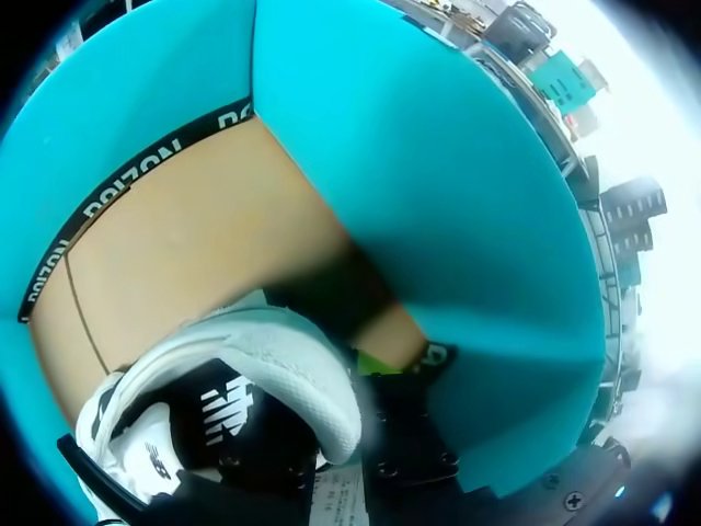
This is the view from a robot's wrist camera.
| pixel (443, 193) compared to pixel (309, 128), nearer | pixel (443, 193) |
| pixel (179, 195) depth (from camera) (centimeters) | 15.2 |
| pixel (342, 160) distance from lens (centimeters) | 13.5 |
| shallower of pixel (269, 119) and pixel (399, 148) | pixel (399, 148) |
| direct distance pixel (285, 82)–pixel (179, 195) (centimeters) | 12.3 |
| pixel (285, 82) distance to camera (centimeters) | 11.8 |
